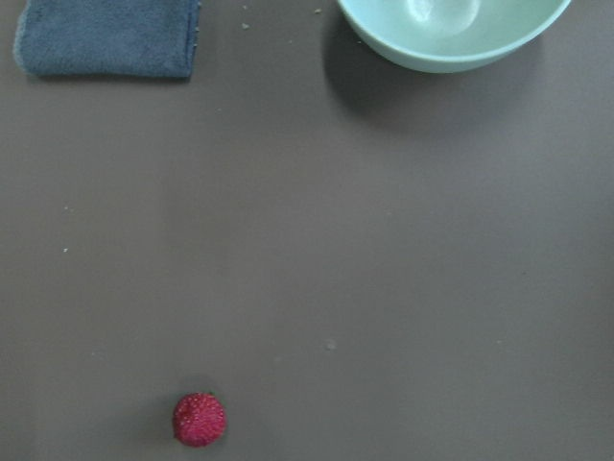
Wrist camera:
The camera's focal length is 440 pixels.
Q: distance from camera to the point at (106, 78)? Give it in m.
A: 0.309 metres
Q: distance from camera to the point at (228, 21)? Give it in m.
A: 0.301 metres
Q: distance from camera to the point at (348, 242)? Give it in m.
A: 0.280 metres
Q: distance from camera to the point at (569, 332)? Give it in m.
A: 0.260 metres
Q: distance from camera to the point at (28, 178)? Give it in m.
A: 0.310 metres
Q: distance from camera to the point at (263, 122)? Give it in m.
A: 0.293 metres
